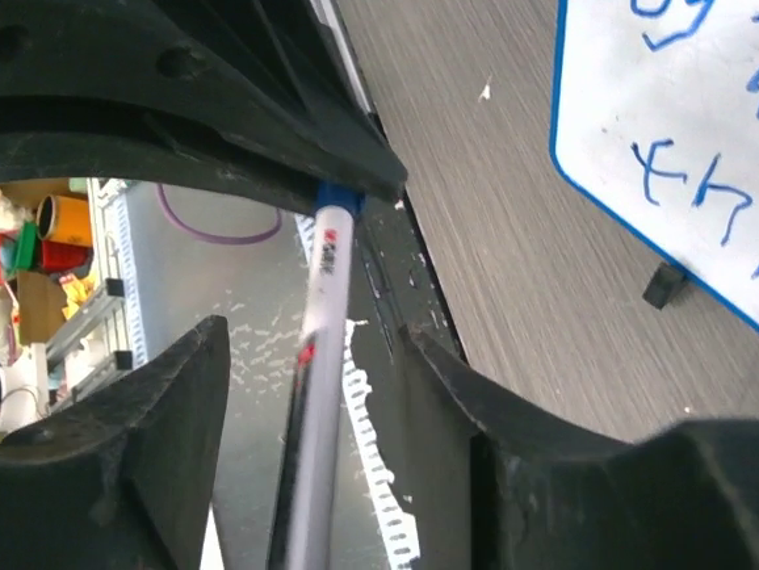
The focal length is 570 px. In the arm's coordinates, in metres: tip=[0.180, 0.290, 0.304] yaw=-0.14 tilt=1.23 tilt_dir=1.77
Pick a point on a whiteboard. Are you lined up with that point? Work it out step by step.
Whiteboard: pixel (717, 139)
Going straight down, the gripper lands at: (637, 362)
Gap right in the image ≈ 0.073 m
Gap up in the image ≈ 0.093 m
Image right, in the arm's axes = (cos(yaw), sin(yaw)) = (cos(-0.14), sin(-0.14)) = (0.990, -0.140)
Image up, in the arm's axes = (-sin(yaw), cos(yaw)) = (0.140, 0.990)
Move = gap right × image right + gap up × image up = 0.073 × (0.990, -0.140) + 0.093 × (0.140, 0.990) = (0.085, 0.082) m
Target = tip + move = (0.180, 0.290) + (0.085, 0.082) = (0.265, 0.372) m
Length of the move = √(0.085² + 0.082²) = 0.118 m
Lined up (within 0.02 m)? 0.118 ≥ 0.02, so no
